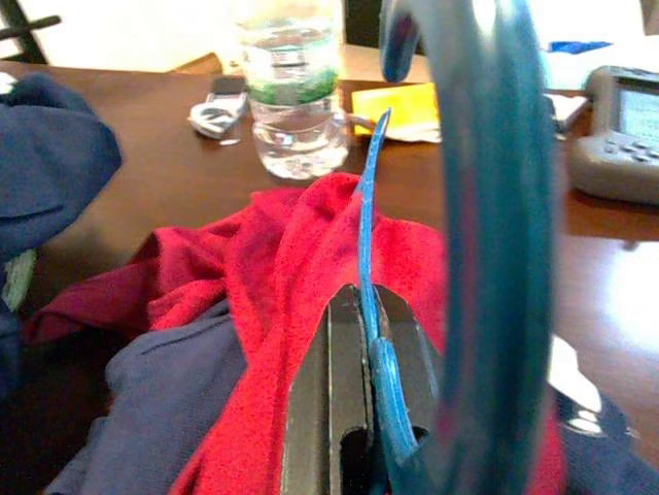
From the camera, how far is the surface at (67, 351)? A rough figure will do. Somewhere near 24 cm.
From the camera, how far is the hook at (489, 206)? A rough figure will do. Somewhere near 5 cm.
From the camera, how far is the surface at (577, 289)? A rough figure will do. Somewhere near 25 cm.
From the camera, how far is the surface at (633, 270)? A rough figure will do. Somewhere near 25 cm.
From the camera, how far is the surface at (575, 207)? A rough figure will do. Somewhere near 31 cm.
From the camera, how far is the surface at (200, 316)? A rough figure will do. Somewhere near 19 cm.
